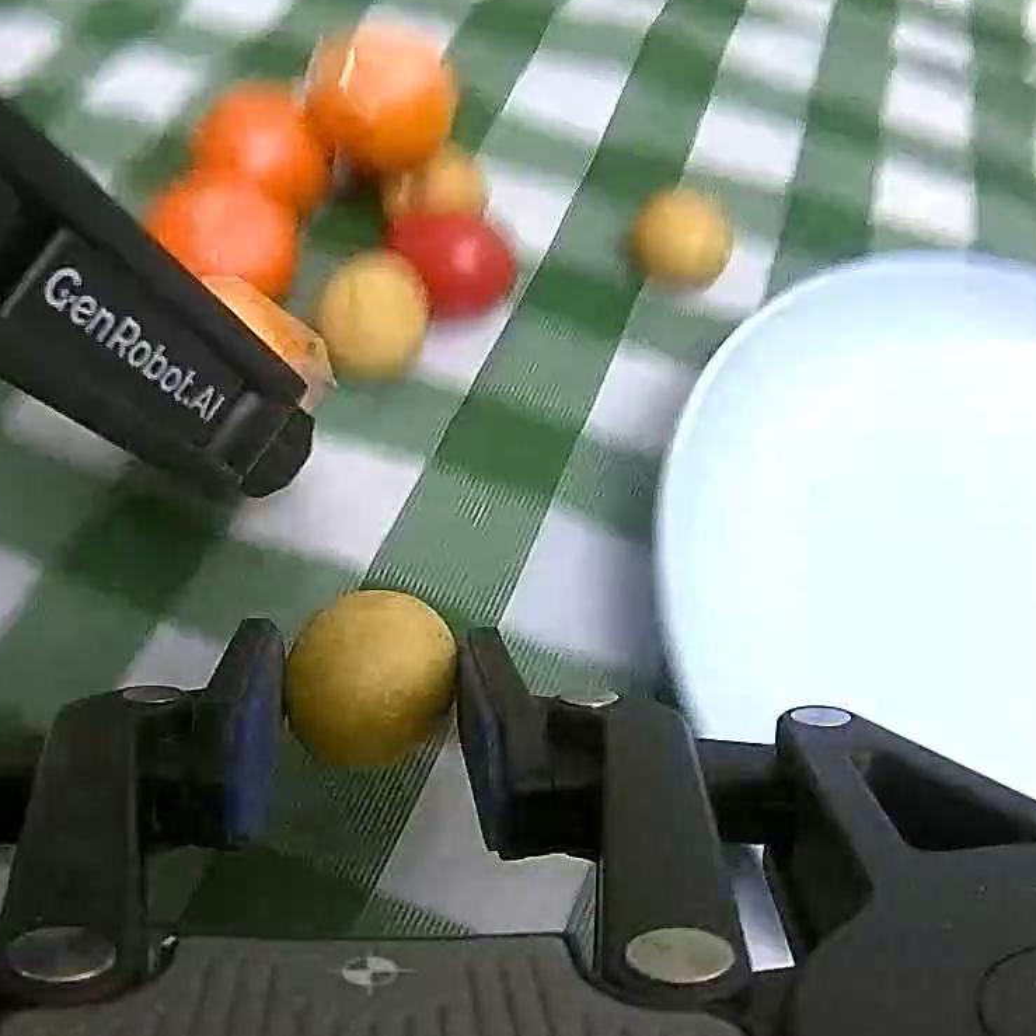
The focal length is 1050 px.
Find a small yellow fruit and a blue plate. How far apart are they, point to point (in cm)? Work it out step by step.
Small yellow fruit: pixel (369, 677), depth ≈ 13.5 cm
Blue plate: pixel (1012, 586), depth ≈ 23.4 cm
Gap in the image plane ≈ 16.8 cm
Depth gap = 23.4 − 13.5 = 9.9 cm
Total distance = √(gap in the image plane² + depth gap²) = √(16.8² + 9.9²) = 19.5 cm
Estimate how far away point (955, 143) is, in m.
0.353
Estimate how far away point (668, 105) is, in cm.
36.2
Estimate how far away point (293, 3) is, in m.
0.397
